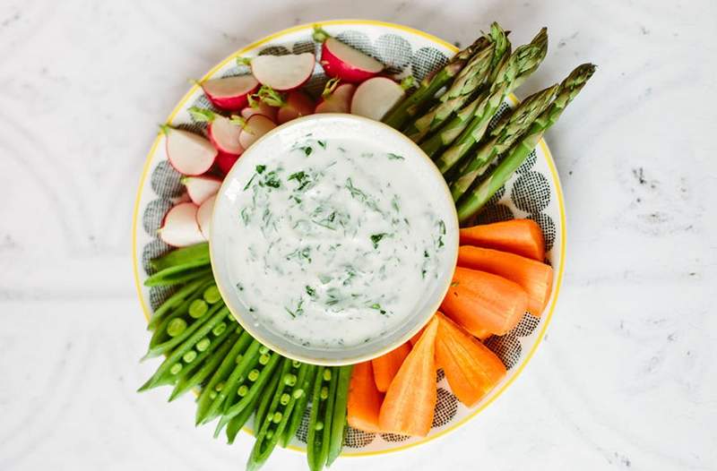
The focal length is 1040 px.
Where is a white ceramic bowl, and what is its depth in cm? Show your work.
Location: (229, 228)
Edge pixels: (271, 346), (385, 126)
Apparent size = √((385 - 271)² + (346 - 126)²) = 248 px
Physical size ≈ 13.1 cm
Depth = focal length × physical size / apparent size = 1040 × 13.1 / 248 = 54.9 cm
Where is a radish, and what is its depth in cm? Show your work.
Location: (345, 59)
Edge pixels: (314, 39), (374, 76)
Apparent size = √((374 - 314)² + (76 - 39)²) = 70 px
Physical size ≈ 3.9 cm
Depth = focal length × physical size / apparent size = 1040 × 3.9 / 70 = 57.9 cm
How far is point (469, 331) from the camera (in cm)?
58.4
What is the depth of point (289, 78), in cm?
58.5
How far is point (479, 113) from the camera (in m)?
0.57
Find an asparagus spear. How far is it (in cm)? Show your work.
Location: (525, 142)
Edge pixels: (459, 219), (591, 65)
Apparent size = √((591 - 459)² + (219 - 65)²) = 203 px
Physical size ≈ 11.1 cm
Depth = focal length × physical size / apparent size = 1040 × 11.1 / 203 = 56.9 cm
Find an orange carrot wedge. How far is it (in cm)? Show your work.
Location: (413, 389)
Edge pixels: (401, 433), (435, 317)
Apparent size = √((435 - 401)² + (433 - 317)²) = 121 px
Physical size ≈ 6.7 cm
Depth = focal length × physical size / apparent size = 1040 × 6.7 / 121 = 57.6 cm
